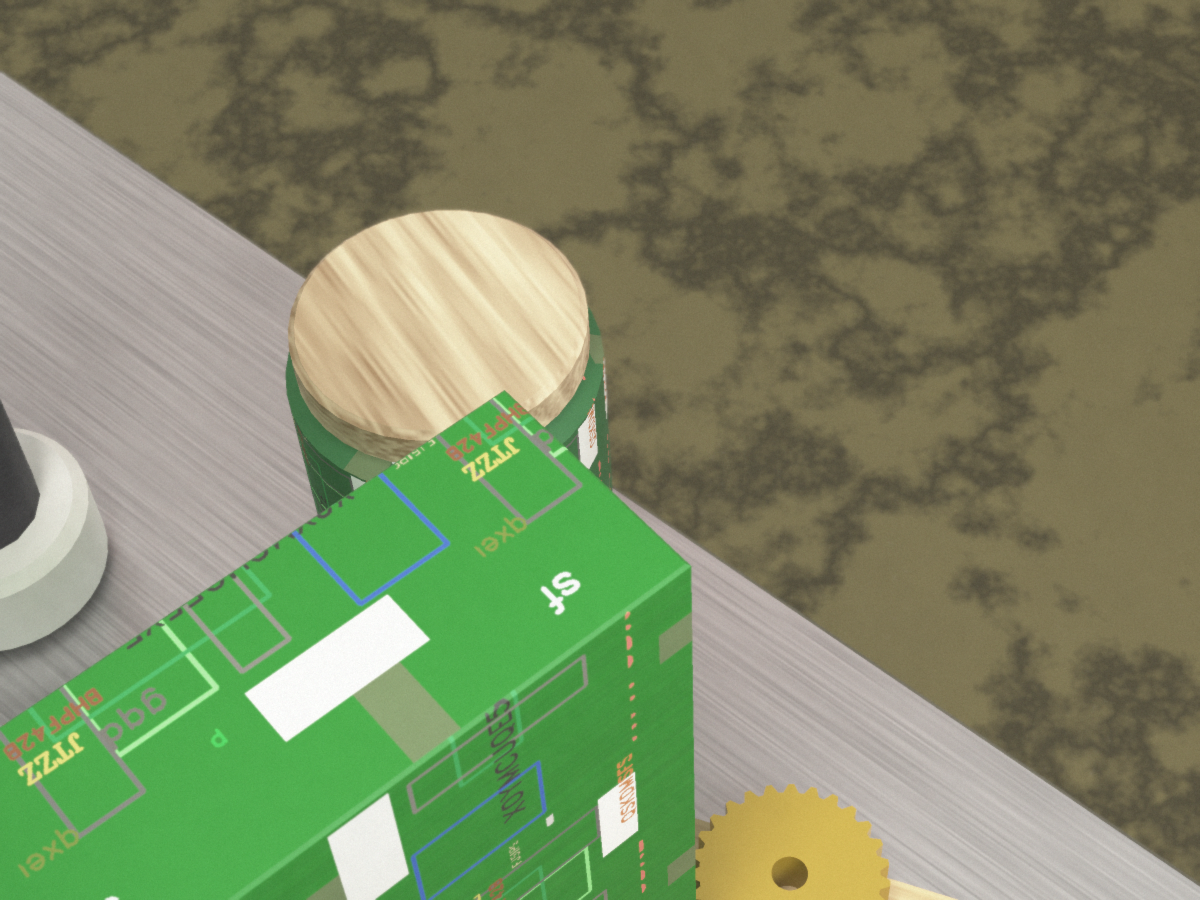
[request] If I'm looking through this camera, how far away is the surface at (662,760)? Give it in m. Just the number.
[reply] 0.475
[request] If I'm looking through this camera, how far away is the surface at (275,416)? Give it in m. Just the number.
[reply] 0.727
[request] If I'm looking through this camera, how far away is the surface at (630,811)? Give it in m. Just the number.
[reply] 0.481
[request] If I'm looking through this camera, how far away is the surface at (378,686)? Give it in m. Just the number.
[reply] 0.409
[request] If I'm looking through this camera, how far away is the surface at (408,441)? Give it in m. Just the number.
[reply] 0.553
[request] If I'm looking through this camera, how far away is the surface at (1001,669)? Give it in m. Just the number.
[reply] 1.493
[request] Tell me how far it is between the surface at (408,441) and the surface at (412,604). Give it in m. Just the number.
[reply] 0.137
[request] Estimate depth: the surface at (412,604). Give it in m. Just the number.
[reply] 0.420
